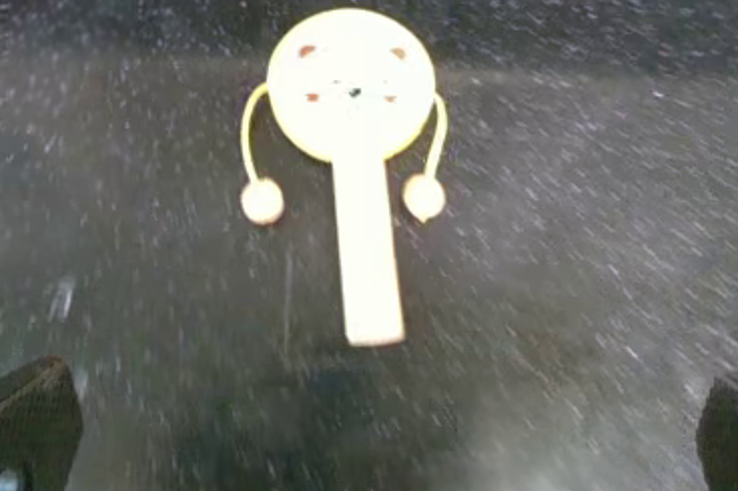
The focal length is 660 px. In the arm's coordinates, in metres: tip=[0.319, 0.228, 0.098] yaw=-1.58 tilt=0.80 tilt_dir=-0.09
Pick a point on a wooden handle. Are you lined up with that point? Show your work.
Wooden handle: at (351, 157)
Where the gripper would land if lowered straight down: (366, 378)
Offset right in the image ≈ -0.008 m
Offset up in the image ≈ 0.058 m
Image right, in the arm's axes = (cos(yaw), sin(yaw)) = (cos(-1.58), sin(-1.58)) = (-0.009, -1.000)
Image up, in the arm's axes = (-sin(yaw), cos(yaw)) = (1.000, -0.009)
Move = offset right × image right + offset up × image up = -0.008 × (-0.009, -1.000) + 0.058 × (1.000, -0.009) = (0.058, 0.007) m
Target = tip + move = (0.319, 0.228) + (0.058, 0.007) = (0.377, 0.235) m
Length of the move = √(0.058² + 0.007²) = 0.058 m
Lined up (within 0.02 m)? 0.058 ≥ 0.02, so no
